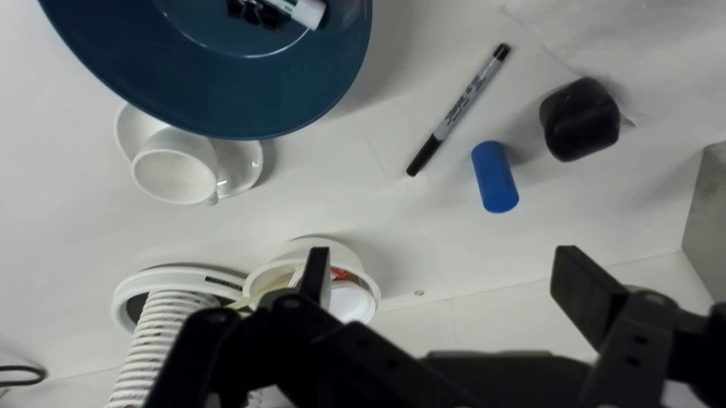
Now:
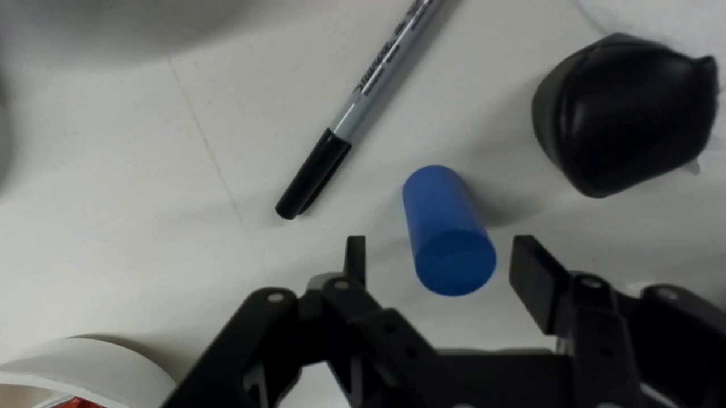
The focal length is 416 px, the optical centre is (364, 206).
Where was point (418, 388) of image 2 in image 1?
on the gripper
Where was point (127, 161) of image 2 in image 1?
[330, 159]
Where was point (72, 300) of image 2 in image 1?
[301, 222]
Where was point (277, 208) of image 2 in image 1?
[406, 171]
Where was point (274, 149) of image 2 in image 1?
[404, 144]
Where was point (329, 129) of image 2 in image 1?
[433, 134]
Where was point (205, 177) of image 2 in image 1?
[369, 161]
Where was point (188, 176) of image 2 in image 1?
[360, 161]
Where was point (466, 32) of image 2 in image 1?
[503, 81]
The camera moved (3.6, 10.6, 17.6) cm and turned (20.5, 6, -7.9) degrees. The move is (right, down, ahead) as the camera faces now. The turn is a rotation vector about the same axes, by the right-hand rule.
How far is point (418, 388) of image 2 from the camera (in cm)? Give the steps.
In image 1: it moves with the camera, so can't triangulate
Depth ≈ 7.5 cm
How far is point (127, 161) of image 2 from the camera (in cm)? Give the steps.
In image 1: (330, 159)
Lens distortion: small
Corrected for the turn = (330, 159) rotated by (-20.5, -6, 7.9) degrees = (280, 303)
Shift in x = 280 - 127 = 153 px
Pixels from centre = 280 - 364 = -84 px
Depth = (focal length × move right - pixels from centre × move ahead) / shift = (416 × 3.6 - (-84) × 17.6) / 153 = (1497.6 - (-1478.4)) / 153 = 2976 / 153 = 19.5 cm
